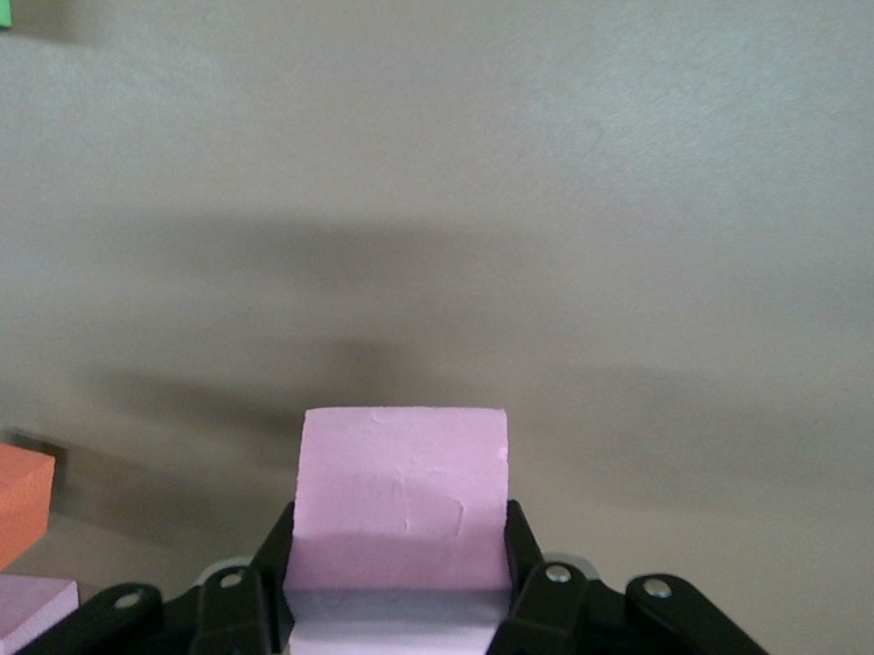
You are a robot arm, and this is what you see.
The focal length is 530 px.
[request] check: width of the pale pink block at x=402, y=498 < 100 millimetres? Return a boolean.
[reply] True
